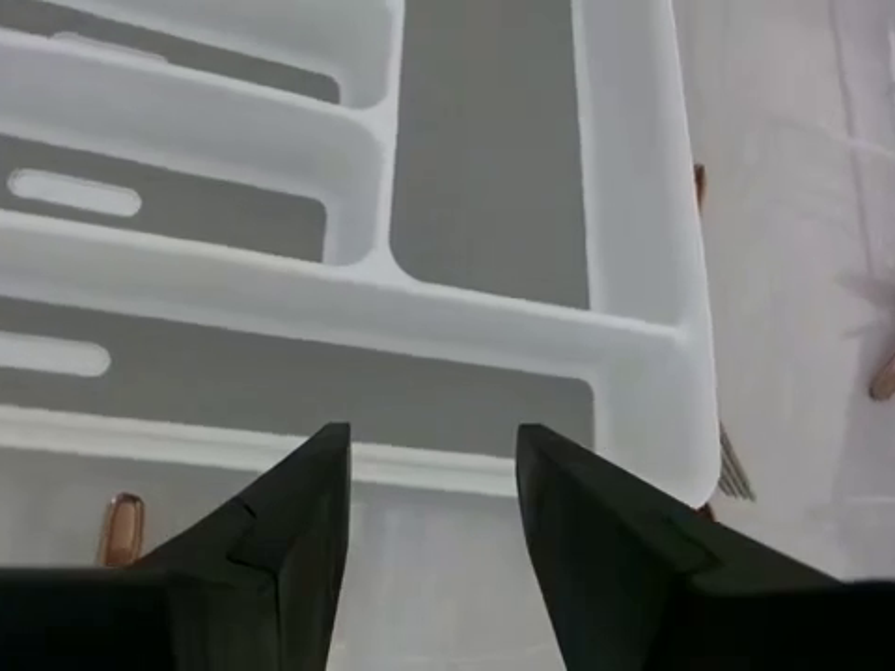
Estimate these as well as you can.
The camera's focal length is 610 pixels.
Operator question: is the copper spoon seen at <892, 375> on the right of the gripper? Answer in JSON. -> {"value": true}
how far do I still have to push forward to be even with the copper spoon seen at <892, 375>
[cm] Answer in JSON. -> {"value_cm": 19.0}
